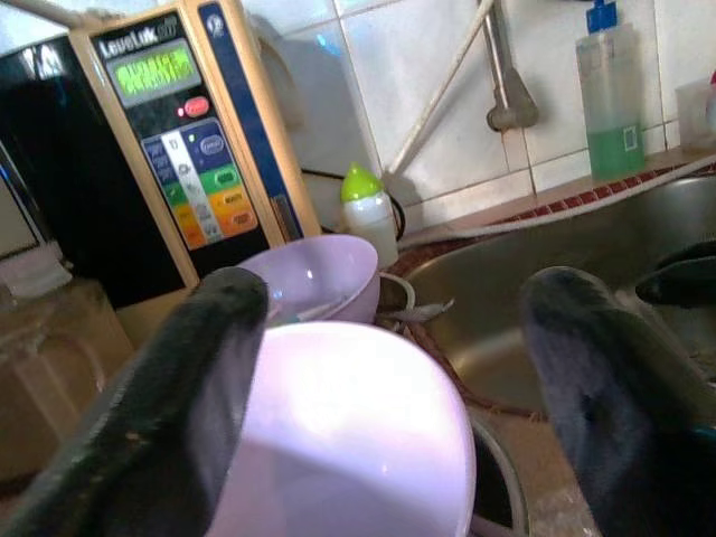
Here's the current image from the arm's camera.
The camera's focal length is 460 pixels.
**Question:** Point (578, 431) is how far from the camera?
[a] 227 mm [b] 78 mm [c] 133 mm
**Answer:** b

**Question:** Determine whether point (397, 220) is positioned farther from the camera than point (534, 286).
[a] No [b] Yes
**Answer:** b

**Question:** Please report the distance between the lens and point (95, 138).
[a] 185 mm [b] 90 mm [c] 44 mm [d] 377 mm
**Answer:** d

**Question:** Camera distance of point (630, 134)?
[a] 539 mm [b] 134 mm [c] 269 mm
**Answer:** a

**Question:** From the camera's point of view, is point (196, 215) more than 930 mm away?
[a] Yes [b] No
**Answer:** b

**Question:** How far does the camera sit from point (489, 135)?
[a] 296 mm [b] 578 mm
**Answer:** b

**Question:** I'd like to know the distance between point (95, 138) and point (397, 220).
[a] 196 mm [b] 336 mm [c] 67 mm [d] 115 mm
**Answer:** b

